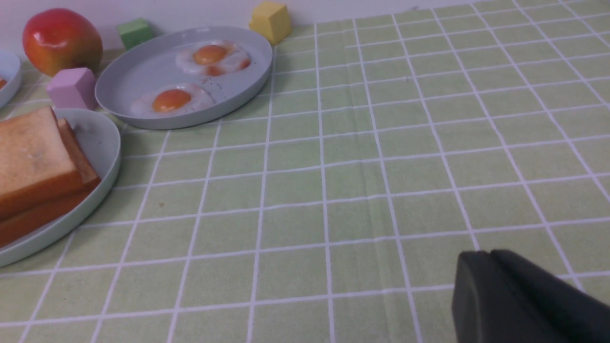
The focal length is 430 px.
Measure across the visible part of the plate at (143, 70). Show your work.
Physical span ~ 18.3 cm
Edge pixels: (96, 98), (272, 59)
Span in the image = sqrt((272 - 96)**2 + (98 - 59)**2) = 180 px
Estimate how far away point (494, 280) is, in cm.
9.4
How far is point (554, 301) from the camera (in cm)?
8.7
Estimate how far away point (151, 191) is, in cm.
35.2
